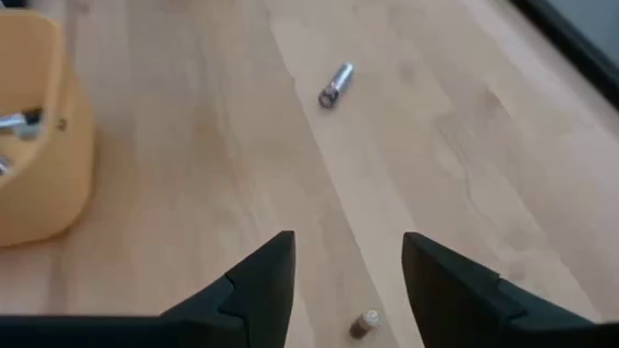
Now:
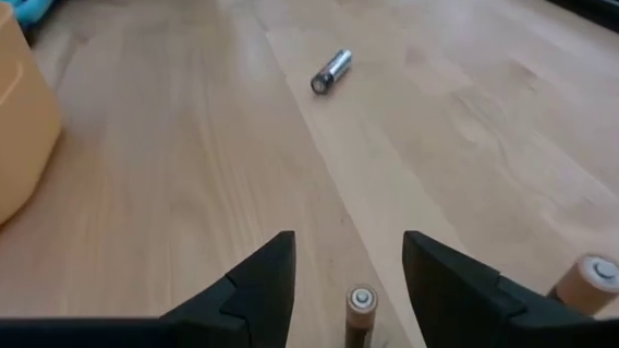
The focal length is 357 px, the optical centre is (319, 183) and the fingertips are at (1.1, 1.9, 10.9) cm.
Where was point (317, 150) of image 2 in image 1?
[326, 165]
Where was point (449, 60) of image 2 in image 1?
[436, 81]
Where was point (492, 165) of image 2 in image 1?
[459, 193]
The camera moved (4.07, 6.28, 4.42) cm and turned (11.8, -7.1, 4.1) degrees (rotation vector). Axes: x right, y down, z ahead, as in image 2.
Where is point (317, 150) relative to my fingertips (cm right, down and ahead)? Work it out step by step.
Match in image 1: (326, 165)
Lens distortion: small
Without the rotation = (326, 165) rotated by (-11.8, 7.1, -4.1) degrees = (372, 237)
Disparity in y = 237 - 150 = 87 px
Pixels from centre = 237 - 183 = 54 px
Depth = (focal length * move down - pixels from centre * move ahead) / disparity = (357 * 6.28 - 54 * 4.42) / 87 = (2241.96 - 238.68) / 87 = 2003.28 / 87 = 23.0 cm
Right of the camera = (x - centre x) * depth / focal length = (317 - 319) * 23.0 / 357 = -0.1 cm
Down from the camera = (y - centre y) * depth / focal length = (150 - 183) * 23.0 / 357 = -2.1 cm
From the fingertips = (right, down, depth) - fingertips = (-0.1, -2.1, 23.0) - (1.1, 1.9, 10.9) = (-1.2, -4.0, 12.1) cm
Would the fingertips close on that exact spot? no
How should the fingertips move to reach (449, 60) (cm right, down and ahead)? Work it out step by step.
Match in image 1: (436, 81)
Lens distortion: small
Without the rotation = (436, 81) rotated by (-11.8, 7.1, -4.1) degrees = (476, 145)
Disparity in y = 145 - 60 = 85 px
Pixels from centre = 145 - 183 = -38 px
Depth = (focal length * move down - pixels from centre * move ahead) / disparity = (357 * 6.28 - (-38) * 4.42) / 85 = (2241.96 - (-167.96)) / 85 = 2409.92 / 85 = 28.4 cm
Right of the camera: about 10.5 cm
Down from the camera: about -9.9 cm
From the fingertips = (right, down, depth) - fingertips = (10.5, -9.9, 28.4) - (1.1, 1.9, 10.9) = (9.4, -11.8, 17.5) cm
Would the fingertips close on that exact spot? no
